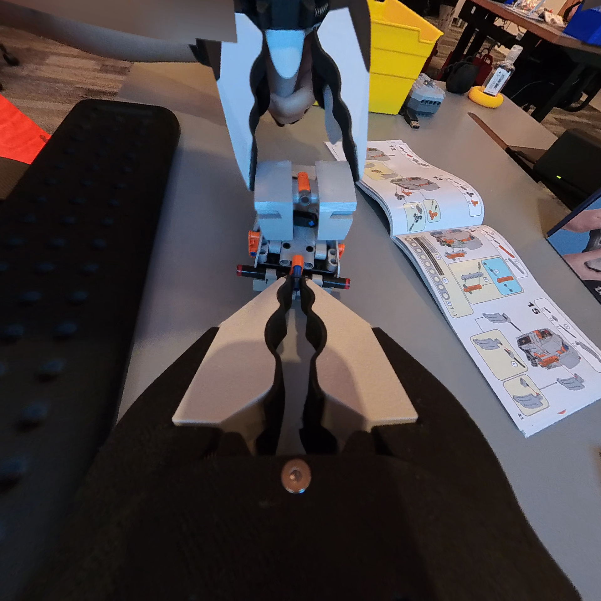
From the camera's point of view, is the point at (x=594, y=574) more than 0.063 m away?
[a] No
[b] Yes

b

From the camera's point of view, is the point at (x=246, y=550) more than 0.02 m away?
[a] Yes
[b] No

a

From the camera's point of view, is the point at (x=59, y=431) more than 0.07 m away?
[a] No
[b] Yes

b

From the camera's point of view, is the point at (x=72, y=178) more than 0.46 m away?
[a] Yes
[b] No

b

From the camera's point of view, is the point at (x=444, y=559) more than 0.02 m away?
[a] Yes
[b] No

a

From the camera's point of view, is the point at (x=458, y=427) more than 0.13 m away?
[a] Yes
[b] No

b

